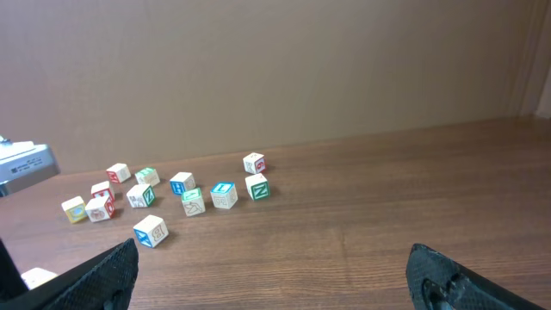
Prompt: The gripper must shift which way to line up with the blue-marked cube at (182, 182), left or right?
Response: left

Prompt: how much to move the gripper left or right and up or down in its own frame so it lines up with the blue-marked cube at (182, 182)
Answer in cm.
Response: left 16.1 cm; down 17.8 cm

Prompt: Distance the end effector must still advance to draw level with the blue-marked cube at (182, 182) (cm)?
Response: 35.4 cm

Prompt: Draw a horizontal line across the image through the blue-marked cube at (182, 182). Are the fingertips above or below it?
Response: below

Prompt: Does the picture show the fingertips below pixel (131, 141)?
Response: yes

